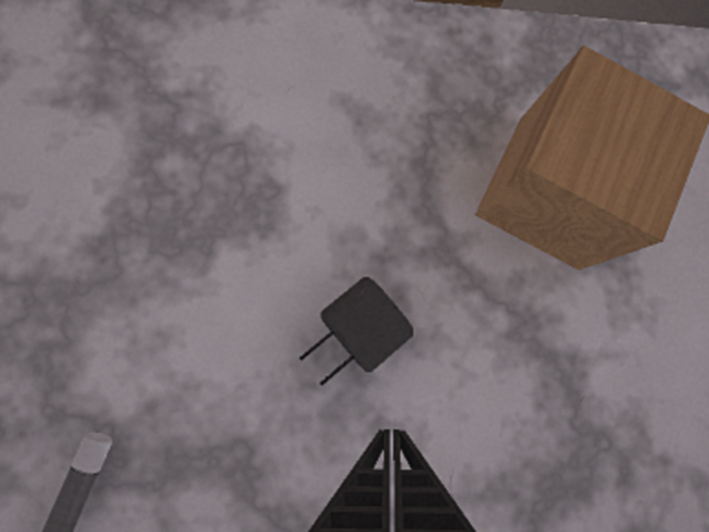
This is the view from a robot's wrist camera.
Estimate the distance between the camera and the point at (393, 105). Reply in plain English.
Looking through the camera, the point at (393, 105) is about 227 millimeters away.

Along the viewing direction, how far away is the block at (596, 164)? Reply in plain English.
Relative to the camera, the block at (596, 164) sits at a depth of 169 millimeters.

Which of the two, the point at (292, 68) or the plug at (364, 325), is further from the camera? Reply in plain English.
Of the point at (292, 68) and the plug at (364, 325), the one farther from the camera is the point at (292, 68).

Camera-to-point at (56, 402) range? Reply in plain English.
The z-distance from the camera to the point at (56, 402) is 191 millimeters.

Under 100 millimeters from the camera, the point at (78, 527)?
No.

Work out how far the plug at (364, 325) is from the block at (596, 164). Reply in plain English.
The vector from the plug at (364, 325) to the block at (596, 164) has a length of 102 millimeters.

